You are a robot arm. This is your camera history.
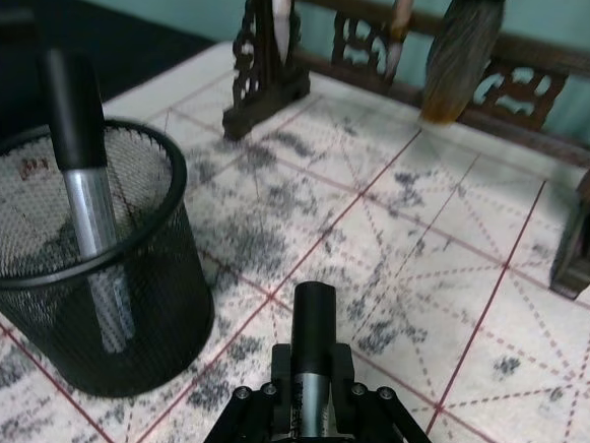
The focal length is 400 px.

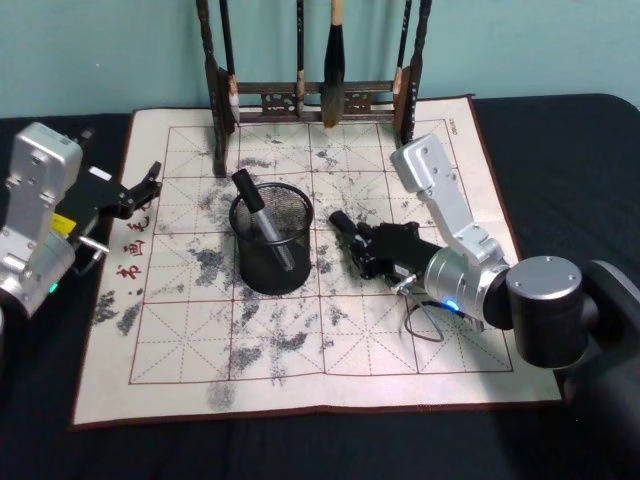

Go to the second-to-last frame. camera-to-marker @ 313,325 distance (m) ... 0.161
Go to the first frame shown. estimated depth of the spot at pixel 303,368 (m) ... 0.153
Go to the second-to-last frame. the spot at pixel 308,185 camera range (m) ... 0.266
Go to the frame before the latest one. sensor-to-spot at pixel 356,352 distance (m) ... 0.193
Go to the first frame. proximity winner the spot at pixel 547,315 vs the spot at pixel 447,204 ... spot at pixel 547,315
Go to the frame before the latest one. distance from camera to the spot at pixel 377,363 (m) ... 0.188
